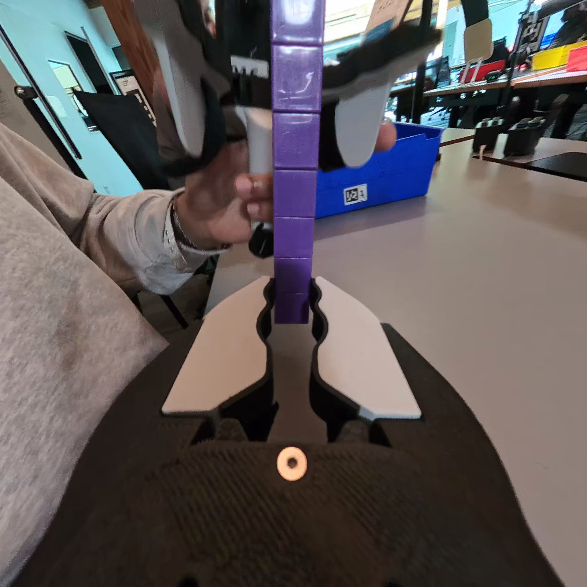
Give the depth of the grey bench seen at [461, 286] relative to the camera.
0.255 m
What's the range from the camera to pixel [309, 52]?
0.093 m
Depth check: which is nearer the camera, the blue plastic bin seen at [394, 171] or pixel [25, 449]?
pixel [25, 449]
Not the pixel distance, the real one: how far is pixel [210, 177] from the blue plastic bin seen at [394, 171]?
0.343 m
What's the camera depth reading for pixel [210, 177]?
0.198 m
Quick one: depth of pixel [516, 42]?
1.481 m
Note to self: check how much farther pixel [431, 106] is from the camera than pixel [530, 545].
2.525 m
